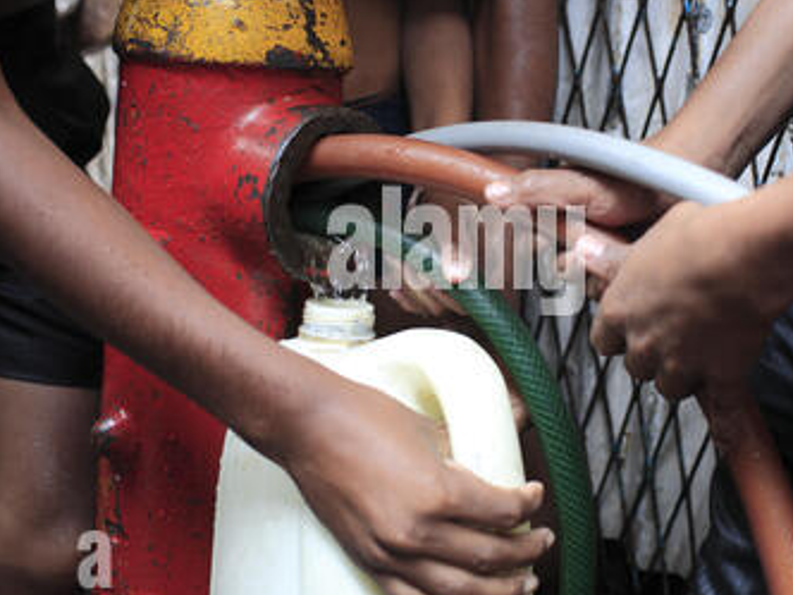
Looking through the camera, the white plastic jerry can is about 104.5 cm away.
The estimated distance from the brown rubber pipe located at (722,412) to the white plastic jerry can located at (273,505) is 33.6 cm.
